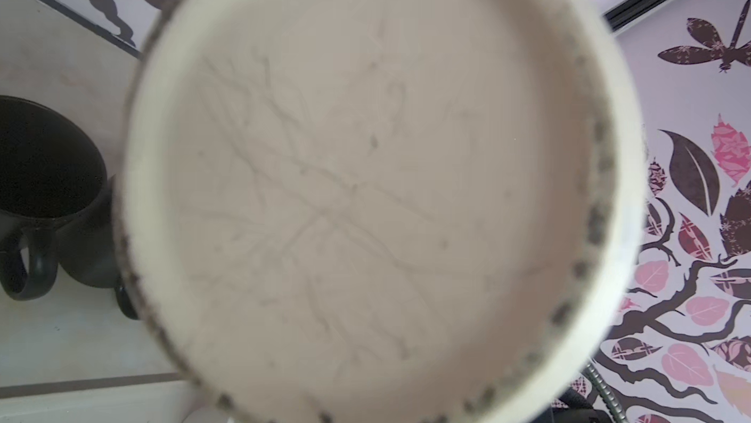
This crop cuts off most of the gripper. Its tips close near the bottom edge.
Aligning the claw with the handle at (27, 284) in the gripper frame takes 0.235 m left and 0.061 m down.
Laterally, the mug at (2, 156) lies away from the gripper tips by 0.285 m left.
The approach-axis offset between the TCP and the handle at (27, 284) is 0.128 m.
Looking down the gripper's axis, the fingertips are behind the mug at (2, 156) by 0.193 m.
